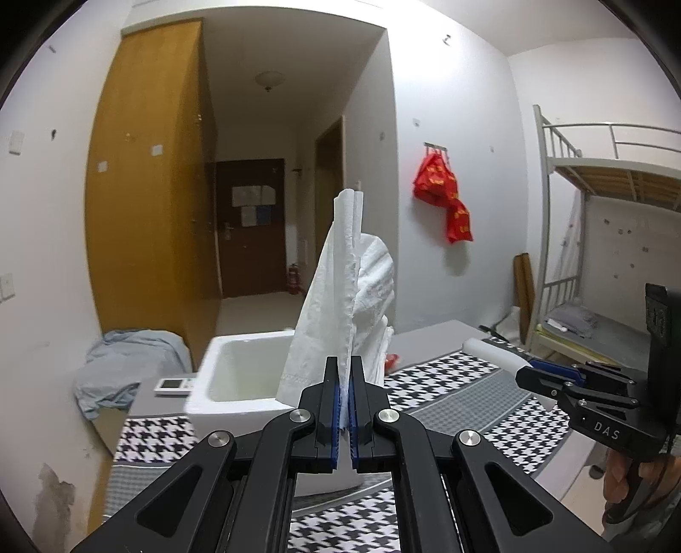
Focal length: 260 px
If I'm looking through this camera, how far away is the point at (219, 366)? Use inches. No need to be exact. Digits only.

11

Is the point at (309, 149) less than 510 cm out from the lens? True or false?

true

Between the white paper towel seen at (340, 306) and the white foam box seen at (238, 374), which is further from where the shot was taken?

white foam box

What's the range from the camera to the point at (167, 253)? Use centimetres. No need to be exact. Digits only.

114

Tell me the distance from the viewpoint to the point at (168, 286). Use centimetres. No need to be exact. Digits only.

118

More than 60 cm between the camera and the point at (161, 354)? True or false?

true

